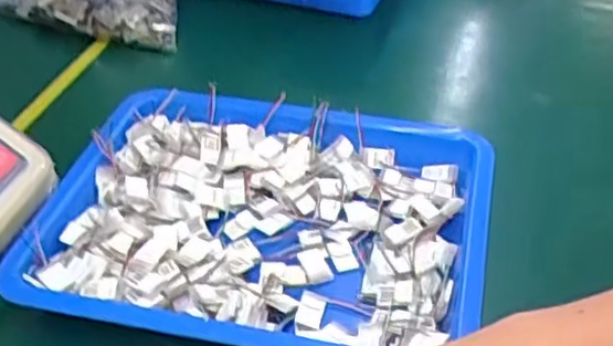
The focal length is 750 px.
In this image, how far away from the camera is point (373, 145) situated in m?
0.43

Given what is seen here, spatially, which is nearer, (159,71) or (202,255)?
(202,255)

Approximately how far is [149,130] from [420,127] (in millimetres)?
153

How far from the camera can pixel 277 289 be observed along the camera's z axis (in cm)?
35.1

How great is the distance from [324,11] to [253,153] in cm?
20.1

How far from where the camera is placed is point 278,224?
1.279 feet

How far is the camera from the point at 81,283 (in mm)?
342

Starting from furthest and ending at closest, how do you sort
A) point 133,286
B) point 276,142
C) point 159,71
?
1. point 159,71
2. point 276,142
3. point 133,286

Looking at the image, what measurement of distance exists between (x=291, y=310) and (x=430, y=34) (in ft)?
1.07

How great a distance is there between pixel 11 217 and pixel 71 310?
69 mm

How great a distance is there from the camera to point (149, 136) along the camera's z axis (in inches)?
16.63

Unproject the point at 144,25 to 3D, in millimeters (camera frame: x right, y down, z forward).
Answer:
(-117, -106, 543)

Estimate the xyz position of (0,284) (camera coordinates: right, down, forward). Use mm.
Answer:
(-136, 50, 332)

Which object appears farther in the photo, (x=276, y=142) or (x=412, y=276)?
(x=276, y=142)

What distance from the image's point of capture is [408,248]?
0.37m

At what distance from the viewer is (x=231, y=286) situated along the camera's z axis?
347 mm

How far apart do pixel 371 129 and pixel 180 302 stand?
153 millimetres

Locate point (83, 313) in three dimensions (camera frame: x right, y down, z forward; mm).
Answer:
(-97, 61, 323)

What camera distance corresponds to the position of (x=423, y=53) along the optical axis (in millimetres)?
604

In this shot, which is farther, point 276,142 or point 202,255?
point 276,142

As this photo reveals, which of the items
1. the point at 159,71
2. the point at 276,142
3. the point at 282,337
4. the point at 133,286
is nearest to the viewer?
the point at 282,337

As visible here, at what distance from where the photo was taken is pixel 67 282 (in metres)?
0.34

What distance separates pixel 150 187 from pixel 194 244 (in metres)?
0.05
